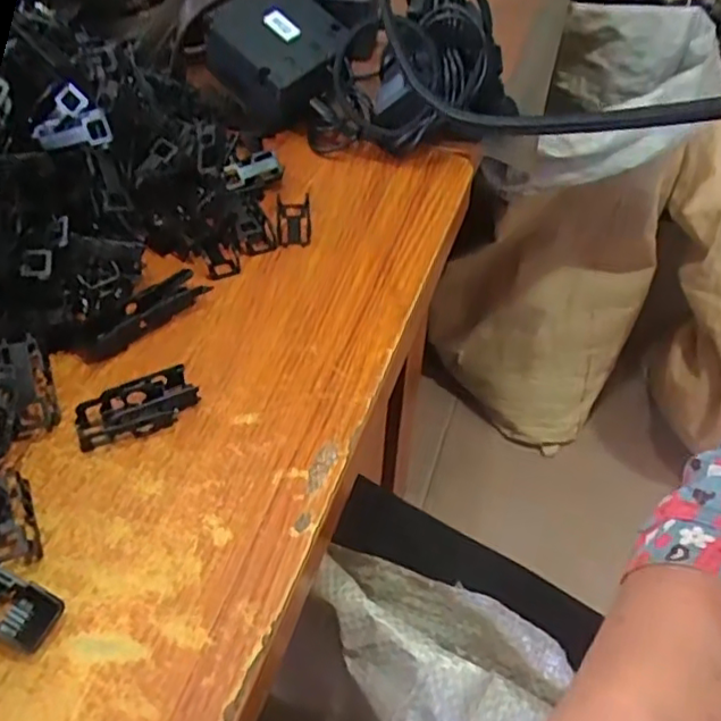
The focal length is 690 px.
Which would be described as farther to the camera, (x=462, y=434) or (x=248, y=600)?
(x=462, y=434)

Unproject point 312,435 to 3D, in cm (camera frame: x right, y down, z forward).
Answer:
(-2.1, 3.2, 29.7)

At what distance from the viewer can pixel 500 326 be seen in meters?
1.015

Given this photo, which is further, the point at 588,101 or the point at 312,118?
the point at 588,101

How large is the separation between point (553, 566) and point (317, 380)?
0.640m

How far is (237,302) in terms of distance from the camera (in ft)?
1.160

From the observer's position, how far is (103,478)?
10.99 inches

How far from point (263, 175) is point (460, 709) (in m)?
0.314

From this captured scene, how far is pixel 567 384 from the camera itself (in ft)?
3.342

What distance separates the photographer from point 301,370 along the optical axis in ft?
1.057

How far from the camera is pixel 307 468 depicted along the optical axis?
28.5 centimetres

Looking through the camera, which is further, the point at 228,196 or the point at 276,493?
the point at 228,196

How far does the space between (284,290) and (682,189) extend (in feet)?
2.655

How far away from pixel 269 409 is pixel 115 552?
8.7cm

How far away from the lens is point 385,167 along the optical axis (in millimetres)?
447

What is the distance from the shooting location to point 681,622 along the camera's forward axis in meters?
0.227

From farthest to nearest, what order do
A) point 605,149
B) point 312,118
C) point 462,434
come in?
point 462,434
point 605,149
point 312,118

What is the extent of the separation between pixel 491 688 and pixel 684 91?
720 mm

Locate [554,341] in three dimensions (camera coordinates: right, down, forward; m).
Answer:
(0.280, -0.028, 0.995)

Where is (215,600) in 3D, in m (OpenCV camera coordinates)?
(-0.052, 0.086, 0.245)

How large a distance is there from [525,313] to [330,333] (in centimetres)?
69.7

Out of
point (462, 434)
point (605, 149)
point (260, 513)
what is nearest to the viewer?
point (260, 513)

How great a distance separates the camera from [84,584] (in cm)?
24.8
